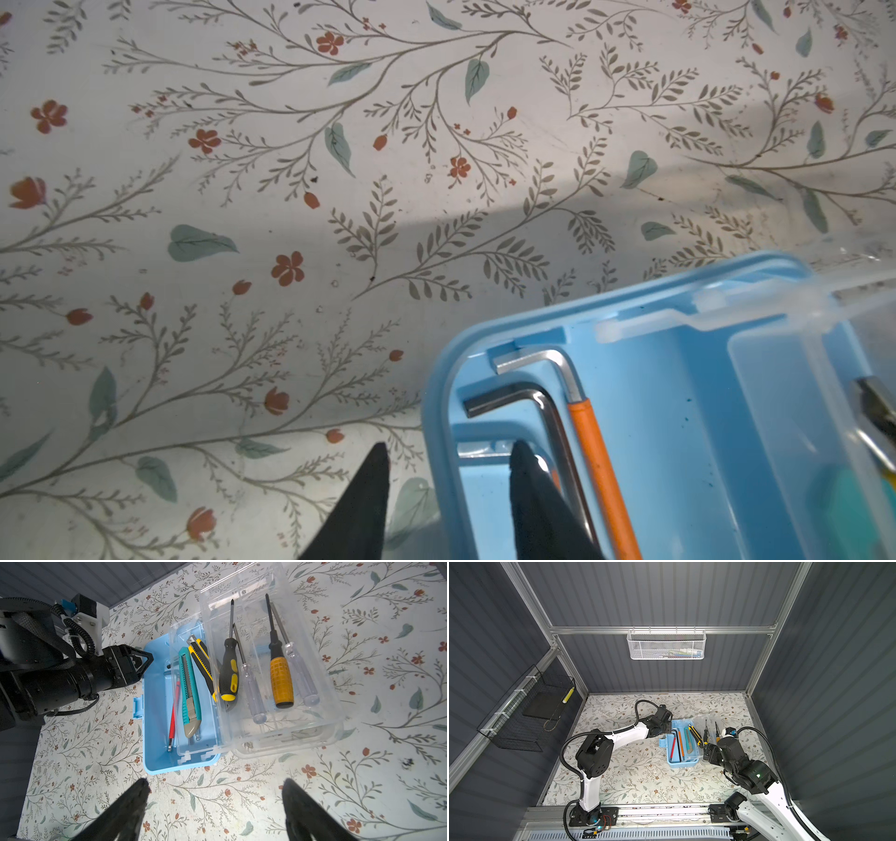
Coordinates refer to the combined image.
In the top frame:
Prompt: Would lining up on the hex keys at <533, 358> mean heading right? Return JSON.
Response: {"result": true}

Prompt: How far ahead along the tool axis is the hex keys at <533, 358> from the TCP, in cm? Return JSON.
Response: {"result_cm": 6.7}

